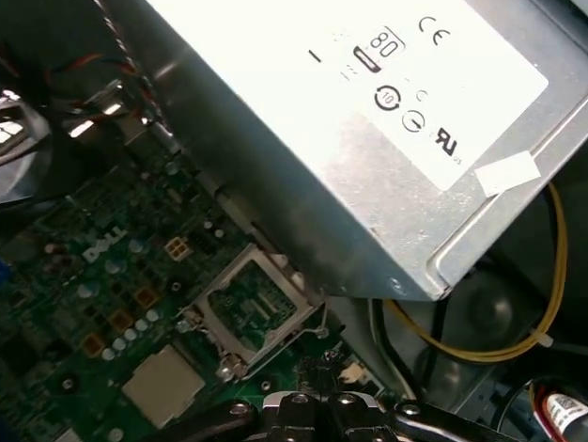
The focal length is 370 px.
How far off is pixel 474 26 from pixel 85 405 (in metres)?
0.238

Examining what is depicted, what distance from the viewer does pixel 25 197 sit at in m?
0.157

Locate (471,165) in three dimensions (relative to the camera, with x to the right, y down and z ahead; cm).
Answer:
(4.2, -1.3, 8.7)

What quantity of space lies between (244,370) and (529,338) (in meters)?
0.140

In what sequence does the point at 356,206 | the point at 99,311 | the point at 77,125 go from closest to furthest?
the point at 356,206, the point at 77,125, the point at 99,311

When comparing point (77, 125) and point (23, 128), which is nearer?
point (23, 128)

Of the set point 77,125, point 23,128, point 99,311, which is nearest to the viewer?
point 23,128

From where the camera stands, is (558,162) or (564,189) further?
(564,189)

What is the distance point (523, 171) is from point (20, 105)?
177 mm

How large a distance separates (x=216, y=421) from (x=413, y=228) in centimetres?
6.8

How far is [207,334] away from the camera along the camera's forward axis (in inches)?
7.99

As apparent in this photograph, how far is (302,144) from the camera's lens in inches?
3.33

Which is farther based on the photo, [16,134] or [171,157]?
[171,157]

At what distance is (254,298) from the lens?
0.214m

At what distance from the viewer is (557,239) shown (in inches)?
6.22

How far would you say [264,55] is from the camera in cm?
8.8

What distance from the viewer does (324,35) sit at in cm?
9.0

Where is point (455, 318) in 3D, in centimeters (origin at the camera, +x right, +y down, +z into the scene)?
(10.2, 6.2, 23.4)

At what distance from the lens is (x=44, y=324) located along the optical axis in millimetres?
200

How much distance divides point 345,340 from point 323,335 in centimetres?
1.3

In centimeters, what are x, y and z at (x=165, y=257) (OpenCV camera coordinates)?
(-7.4, 2.1, 21.4)

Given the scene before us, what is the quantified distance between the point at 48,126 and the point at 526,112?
157 mm

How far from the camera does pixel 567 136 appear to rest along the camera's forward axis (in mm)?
91
